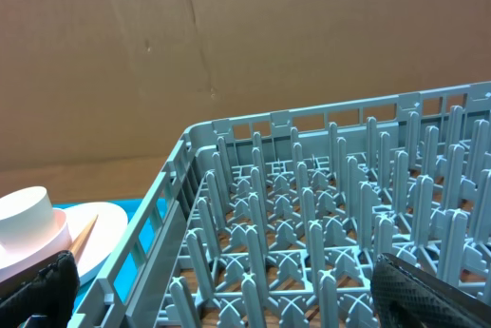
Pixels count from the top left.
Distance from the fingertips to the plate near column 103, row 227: 380 mm.
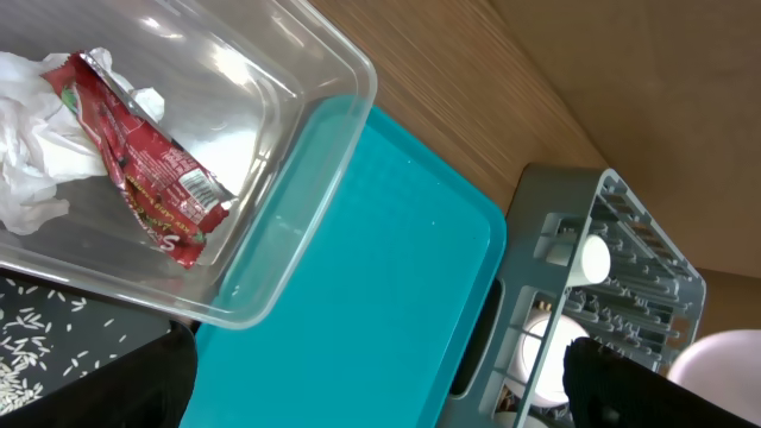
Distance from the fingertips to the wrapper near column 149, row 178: 218 mm.
